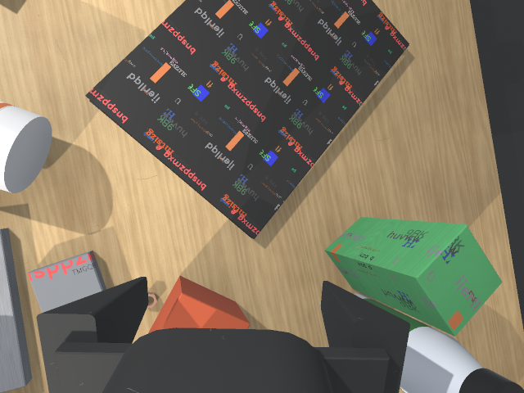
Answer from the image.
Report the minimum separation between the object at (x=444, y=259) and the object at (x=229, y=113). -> ~57 mm
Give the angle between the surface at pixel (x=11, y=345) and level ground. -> ~0 deg
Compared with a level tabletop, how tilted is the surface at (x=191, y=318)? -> ~0 deg
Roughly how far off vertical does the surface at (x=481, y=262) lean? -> ~90 deg
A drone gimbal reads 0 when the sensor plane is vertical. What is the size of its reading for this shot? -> ~74 deg
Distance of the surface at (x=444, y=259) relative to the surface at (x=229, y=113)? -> ~169 mm
